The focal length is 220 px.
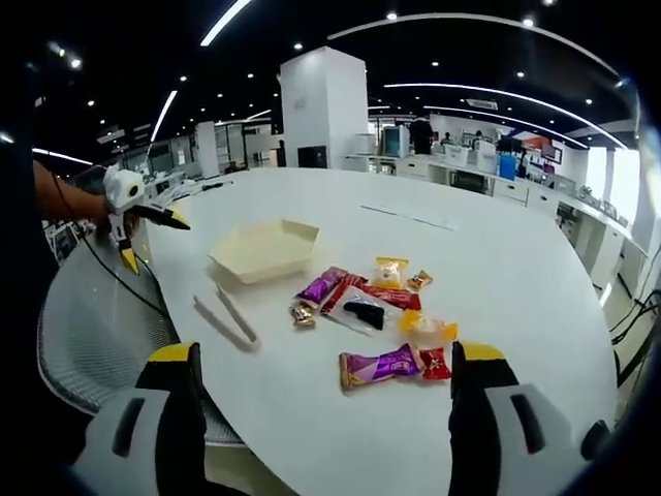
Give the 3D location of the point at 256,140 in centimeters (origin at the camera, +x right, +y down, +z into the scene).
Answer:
(-204.6, -319.5, 552.2)

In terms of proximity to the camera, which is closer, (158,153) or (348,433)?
(348,433)

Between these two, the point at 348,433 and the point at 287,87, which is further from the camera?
the point at 287,87

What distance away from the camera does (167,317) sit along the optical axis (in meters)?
0.280

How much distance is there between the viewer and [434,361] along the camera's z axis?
181 mm

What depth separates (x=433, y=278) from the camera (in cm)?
32.3

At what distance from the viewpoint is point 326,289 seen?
298mm

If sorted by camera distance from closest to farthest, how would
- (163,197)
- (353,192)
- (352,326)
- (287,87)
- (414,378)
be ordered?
(414,378) < (352,326) < (353,192) < (163,197) < (287,87)

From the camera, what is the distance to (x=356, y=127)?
3.102 meters

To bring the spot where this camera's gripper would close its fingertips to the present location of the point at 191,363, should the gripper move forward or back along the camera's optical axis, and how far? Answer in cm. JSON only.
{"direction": "back", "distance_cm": 5.6}

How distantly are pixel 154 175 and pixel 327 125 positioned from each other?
5.009 metres

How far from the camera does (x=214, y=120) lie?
16.004 feet

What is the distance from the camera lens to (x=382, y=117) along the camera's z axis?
5.562 meters

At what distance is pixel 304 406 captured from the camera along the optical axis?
0.536ft

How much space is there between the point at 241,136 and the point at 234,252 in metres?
6.598

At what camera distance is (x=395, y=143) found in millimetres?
2319

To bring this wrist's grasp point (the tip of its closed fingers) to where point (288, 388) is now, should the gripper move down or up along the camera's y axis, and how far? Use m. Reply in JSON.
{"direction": "down", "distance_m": 0.080}

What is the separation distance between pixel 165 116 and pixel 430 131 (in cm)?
639.2

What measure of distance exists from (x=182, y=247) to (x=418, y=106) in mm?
7022

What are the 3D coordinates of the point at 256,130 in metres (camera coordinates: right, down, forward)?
(-2.070, -3.504, 5.478)

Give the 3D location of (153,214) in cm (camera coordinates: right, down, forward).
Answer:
(-33.2, -6.8, 31.6)

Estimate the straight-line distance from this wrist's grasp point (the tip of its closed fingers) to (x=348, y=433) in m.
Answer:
0.102

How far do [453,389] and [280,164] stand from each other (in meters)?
4.139

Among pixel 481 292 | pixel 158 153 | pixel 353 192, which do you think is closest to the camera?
pixel 481 292

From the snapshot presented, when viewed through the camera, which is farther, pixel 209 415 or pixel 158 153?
pixel 158 153

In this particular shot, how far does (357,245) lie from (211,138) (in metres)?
6.555

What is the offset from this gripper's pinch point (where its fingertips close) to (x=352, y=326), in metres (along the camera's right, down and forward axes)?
(0.020, 0.037, 0.125)
